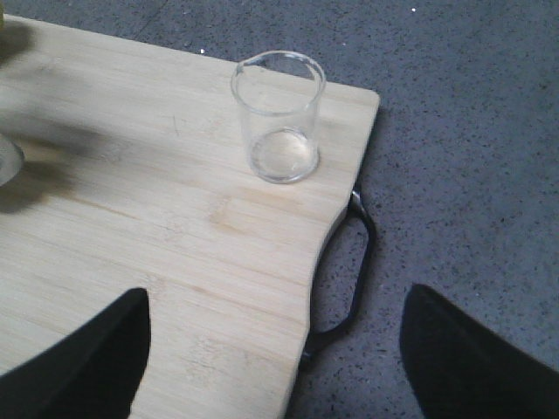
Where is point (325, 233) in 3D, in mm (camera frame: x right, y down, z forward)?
(23, 18, 235)

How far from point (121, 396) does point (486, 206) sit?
237 millimetres

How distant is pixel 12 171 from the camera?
23.3 centimetres

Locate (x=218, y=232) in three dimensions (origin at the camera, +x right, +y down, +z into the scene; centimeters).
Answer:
(-3.6, 1.8, 23.6)

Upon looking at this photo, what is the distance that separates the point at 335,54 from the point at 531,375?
317mm

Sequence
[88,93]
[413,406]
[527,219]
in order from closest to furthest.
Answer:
[413,406] → [527,219] → [88,93]

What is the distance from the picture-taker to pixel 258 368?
195mm

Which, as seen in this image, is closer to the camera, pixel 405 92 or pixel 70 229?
pixel 70 229

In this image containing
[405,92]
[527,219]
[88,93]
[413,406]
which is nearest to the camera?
[413,406]

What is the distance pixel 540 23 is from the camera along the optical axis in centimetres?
37.7

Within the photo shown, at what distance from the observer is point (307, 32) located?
37.0 centimetres

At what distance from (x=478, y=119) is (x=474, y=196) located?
0.071 metres

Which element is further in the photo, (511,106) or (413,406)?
(511,106)

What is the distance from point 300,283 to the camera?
0.218 meters

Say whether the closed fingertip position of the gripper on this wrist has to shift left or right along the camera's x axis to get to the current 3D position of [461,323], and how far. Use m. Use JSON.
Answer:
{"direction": "right", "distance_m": 0.038}

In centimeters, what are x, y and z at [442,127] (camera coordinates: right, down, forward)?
(11.3, -5.2, 30.5)

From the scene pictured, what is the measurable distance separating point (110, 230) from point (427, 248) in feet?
0.591

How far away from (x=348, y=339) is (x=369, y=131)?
0.434ft

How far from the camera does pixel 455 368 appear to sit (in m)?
0.088

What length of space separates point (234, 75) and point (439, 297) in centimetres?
16.5

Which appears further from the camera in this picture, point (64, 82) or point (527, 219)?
point (64, 82)

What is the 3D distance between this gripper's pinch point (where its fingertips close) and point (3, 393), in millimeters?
67

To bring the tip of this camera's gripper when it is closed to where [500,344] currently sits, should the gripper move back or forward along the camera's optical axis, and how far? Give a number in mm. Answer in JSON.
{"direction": "back", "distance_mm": 32}

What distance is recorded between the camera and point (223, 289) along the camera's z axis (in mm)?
217

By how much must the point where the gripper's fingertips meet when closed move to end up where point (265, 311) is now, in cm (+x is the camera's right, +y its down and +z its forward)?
(-0.9, 2.2, 9.3)

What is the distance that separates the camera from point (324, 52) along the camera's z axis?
355 mm

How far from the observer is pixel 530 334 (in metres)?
0.219
